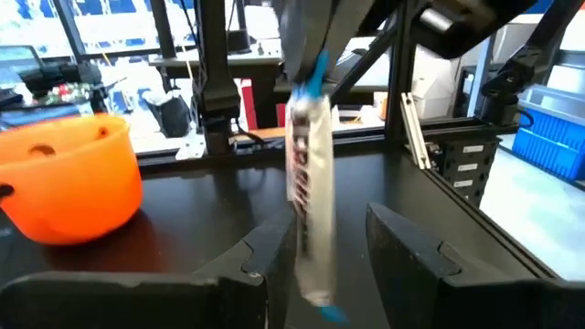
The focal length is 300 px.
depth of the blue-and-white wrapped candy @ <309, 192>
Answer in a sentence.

Relative to the camera, the blue-and-white wrapped candy @ <309, 192> sits at a depth of 0.101 m.

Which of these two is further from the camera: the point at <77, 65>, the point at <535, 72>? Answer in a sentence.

Between the point at <77, 65> and the point at <535, 72>, the more distant from the lens is the point at <77, 65>.

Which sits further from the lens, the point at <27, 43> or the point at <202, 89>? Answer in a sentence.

Measured from the camera, the farther of the point at <202, 89> and the point at <27, 43> is the point at <27, 43>.

